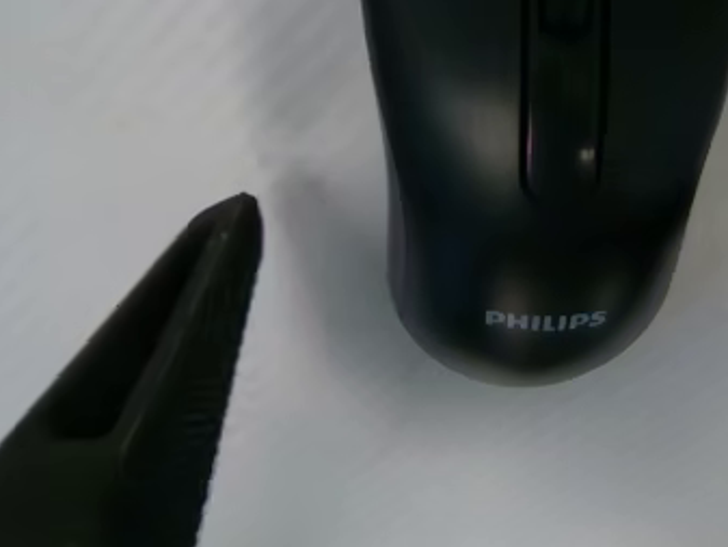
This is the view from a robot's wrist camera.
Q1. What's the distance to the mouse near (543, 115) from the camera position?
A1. Somewhere near 100 millimetres.

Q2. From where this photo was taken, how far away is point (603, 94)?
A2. I'd estimate 99 millimetres.

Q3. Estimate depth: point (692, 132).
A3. Roughly 103 millimetres from the viewpoint.

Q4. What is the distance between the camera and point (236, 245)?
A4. 112 millimetres or so.

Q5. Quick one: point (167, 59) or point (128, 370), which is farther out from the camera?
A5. My answer is point (167, 59).

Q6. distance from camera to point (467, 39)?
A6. Close to 99 millimetres.

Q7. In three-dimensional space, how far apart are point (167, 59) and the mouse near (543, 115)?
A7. Close to 74 millimetres.

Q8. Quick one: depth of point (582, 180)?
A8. Its depth is about 103 millimetres.

